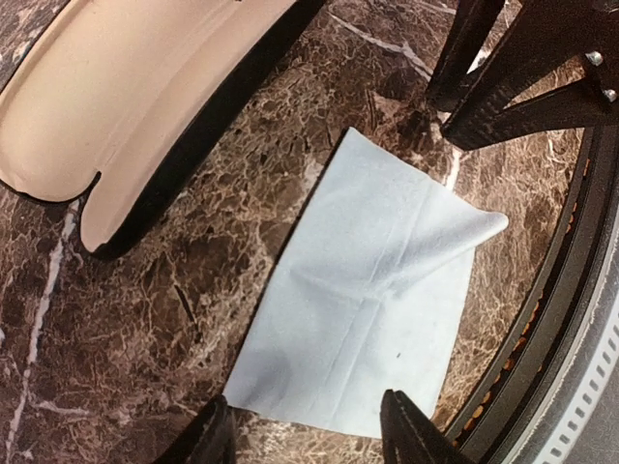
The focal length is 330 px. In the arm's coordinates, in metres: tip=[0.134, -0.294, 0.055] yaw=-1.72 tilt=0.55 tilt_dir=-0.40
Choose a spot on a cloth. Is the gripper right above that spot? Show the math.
Cloth: pixel (358, 319)
Where the gripper would land: (293, 368)
Offset right in the image ≈ 0.029 m
Offset up in the image ≈ 0.021 m
Image right, in the arm's axes = (cos(yaw), sin(yaw)) = (cos(-1.72), sin(-1.72)) = (-0.149, -0.989)
Image up, in the arm's axes = (-sin(yaw), cos(yaw)) = (0.989, -0.149)
Move = offset right × image right + offset up × image up = 0.029 × (-0.149, -0.989) + 0.021 × (0.989, -0.149) = (0.016, -0.032) m
Target = tip + move = (0.134, -0.294) + (0.016, -0.032) = (0.150, -0.326) m
Length of the move = √(0.016² + (-0.032)²) = 0.036 m
Lined up (within 0.02 m)? 0.036 ≥ 0.02, so no
